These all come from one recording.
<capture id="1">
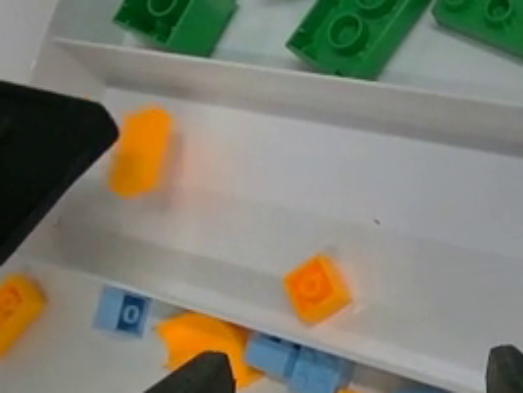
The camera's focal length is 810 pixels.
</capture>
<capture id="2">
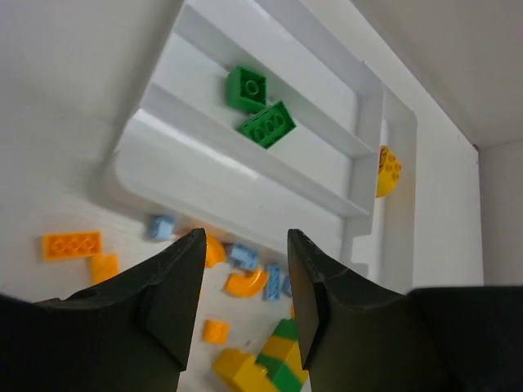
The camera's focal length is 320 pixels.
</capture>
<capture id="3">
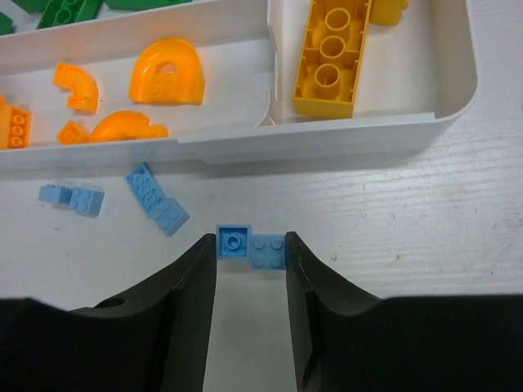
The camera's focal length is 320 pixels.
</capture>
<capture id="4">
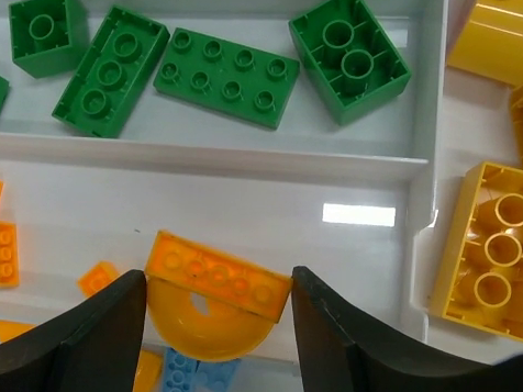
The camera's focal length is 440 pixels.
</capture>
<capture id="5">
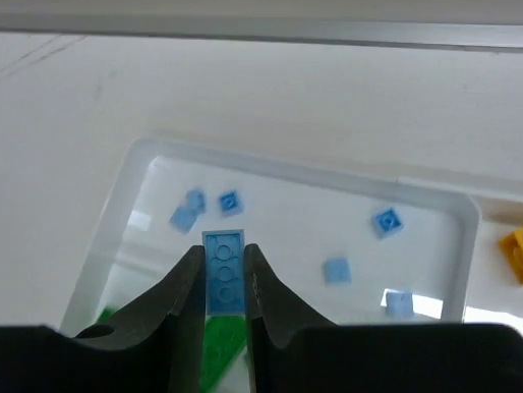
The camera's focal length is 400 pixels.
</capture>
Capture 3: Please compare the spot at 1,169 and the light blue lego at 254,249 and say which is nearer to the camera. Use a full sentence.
For the spot at 1,169 versus the light blue lego at 254,249, closer to the camera is the light blue lego at 254,249.
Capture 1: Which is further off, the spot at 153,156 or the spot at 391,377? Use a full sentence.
Between the spot at 153,156 and the spot at 391,377, the more distant from the lens is the spot at 153,156.
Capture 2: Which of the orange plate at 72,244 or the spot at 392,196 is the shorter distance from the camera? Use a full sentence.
Between the orange plate at 72,244 and the spot at 392,196, the one closer to the camera is the orange plate at 72,244.
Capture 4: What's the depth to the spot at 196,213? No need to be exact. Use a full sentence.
The range from the camera to the spot at 196,213 is 0.21 meters.
